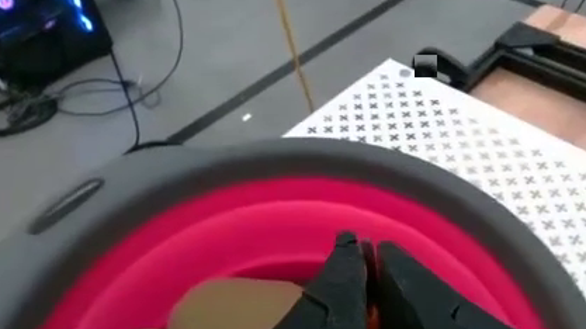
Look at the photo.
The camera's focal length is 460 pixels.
Please identify which of the surface at (219, 99) and the surface at (298, 13) is nearest the camera.
the surface at (219, 99)

Can you tell how far the surface at (248, 121) is from the camera? In m, please.
approximately 1.85 meters

Now find how far the surface at (384, 290) is from the surface at (54, 42). In m, please.
approximately 2.42 meters

Which lies at the greater depth: the surface at (384, 290) or the surface at (96, 96)?
the surface at (96, 96)

Could you tell me how far apart the surface at (96, 96) and the surface at (427, 114) really are? In m, please.
approximately 2.02 meters

